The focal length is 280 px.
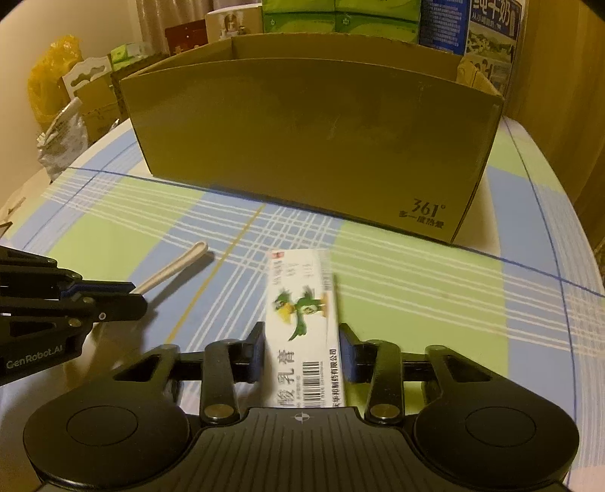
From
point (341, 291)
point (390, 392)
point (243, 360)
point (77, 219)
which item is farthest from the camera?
point (77, 219)

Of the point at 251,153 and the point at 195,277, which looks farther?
the point at 251,153

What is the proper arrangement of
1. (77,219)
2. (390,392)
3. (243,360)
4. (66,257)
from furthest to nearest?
1. (77,219)
2. (66,257)
3. (243,360)
4. (390,392)

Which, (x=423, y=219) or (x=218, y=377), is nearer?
(x=218, y=377)

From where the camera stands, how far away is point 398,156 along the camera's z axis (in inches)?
6.90

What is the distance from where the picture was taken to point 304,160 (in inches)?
8.20

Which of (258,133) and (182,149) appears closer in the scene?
(258,133)

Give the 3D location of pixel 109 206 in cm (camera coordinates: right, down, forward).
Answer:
(-22.1, -4.8, 26.9)

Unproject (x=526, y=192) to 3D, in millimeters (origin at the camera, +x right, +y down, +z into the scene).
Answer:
(275, -70, 264)

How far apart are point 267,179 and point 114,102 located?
1073 mm

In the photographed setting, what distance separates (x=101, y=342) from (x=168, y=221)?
0.419 feet

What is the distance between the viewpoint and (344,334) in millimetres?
117

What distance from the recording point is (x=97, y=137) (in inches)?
36.62

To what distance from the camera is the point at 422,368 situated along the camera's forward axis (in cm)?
8.3

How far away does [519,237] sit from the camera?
21.5 cm

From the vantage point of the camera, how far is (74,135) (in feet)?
2.59

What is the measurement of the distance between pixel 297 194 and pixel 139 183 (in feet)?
0.66

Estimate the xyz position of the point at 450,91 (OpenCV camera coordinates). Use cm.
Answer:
(8.4, -9.0, 12.9)

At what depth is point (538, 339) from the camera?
0.15 metres

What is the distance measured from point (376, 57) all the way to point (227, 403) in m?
0.38

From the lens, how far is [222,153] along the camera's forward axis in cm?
23.3

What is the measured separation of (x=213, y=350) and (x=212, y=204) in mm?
194

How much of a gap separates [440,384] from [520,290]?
18.1 centimetres
